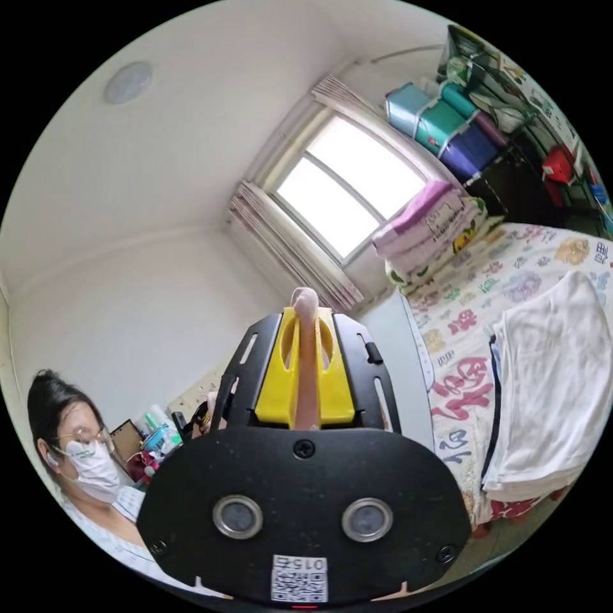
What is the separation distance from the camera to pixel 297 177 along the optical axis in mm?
3010

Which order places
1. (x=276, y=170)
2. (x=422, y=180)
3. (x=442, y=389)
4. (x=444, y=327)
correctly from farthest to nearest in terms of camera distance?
1. (x=276, y=170)
2. (x=422, y=180)
3. (x=444, y=327)
4. (x=442, y=389)

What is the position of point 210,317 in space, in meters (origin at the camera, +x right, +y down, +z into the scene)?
(-1.544, 0.091, 2.638)

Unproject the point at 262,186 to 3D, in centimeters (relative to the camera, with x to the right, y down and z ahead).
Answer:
(-91.7, -259.9, 314.1)

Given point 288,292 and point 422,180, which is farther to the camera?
point 288,292

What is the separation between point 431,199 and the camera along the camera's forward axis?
1300mm

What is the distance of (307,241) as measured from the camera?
10.310 ft

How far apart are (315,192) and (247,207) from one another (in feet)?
4.907

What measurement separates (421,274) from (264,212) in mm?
3087

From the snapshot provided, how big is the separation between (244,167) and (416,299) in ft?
12.568

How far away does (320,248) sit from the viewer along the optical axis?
311.4cm

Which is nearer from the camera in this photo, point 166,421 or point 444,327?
point 444,327

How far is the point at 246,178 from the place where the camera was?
3094mm

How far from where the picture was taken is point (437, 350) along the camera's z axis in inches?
36.37

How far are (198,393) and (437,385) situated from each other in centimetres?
238.4

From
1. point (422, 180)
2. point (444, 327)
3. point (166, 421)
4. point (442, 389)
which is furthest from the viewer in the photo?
point (422, 180)

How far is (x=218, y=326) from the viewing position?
103.41 inches

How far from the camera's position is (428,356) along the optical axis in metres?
0.947

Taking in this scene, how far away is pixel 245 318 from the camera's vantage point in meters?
3.007

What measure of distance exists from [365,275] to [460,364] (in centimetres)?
233.4

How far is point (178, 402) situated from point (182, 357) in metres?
0.609

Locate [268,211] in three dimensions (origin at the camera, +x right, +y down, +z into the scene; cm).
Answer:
(-77.1, -200.1, 323.7)

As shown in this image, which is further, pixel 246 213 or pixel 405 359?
pixel 246 213
